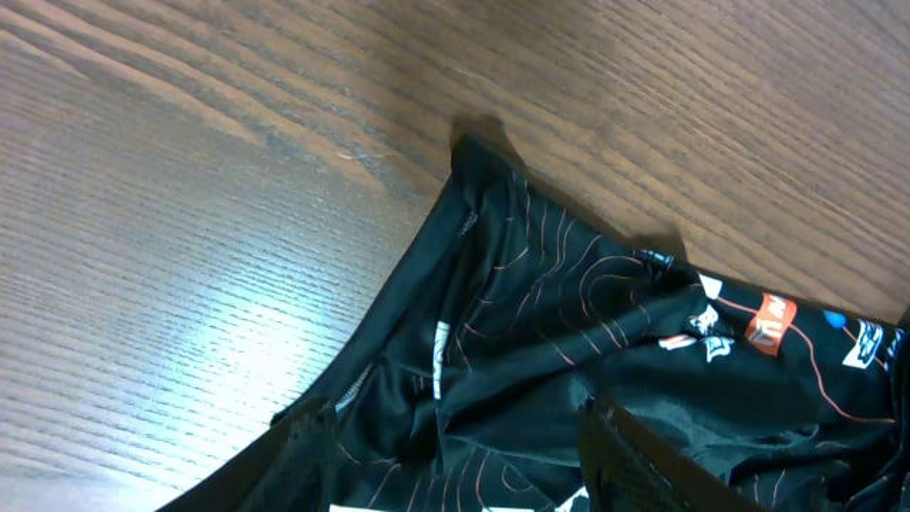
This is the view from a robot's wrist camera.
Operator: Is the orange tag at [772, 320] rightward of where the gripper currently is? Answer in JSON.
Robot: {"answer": true}
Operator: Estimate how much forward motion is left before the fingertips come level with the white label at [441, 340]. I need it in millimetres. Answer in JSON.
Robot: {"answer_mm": 118}
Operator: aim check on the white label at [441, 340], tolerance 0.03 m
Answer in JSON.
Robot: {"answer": false}
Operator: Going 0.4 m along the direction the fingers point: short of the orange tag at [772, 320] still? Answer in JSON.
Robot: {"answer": false}
